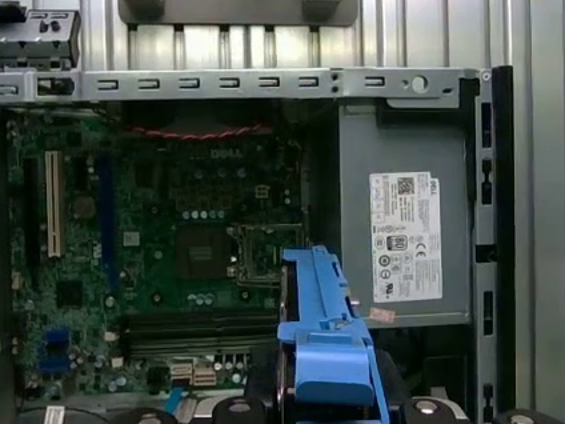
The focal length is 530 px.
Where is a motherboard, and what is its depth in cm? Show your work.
Location: (152, 234)
Edge pixels: (11, 255), (283, 248)
Apparent span = √((283 − 11)² + (255 − 248)²) = 272 px
True span ≈ 22.6 cm
Depth = focal length × true span / apparent span = 530 × 22.6 / 272 = 44.0 cm
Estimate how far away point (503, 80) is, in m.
0.31
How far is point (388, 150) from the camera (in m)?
0.32
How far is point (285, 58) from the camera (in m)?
0.47
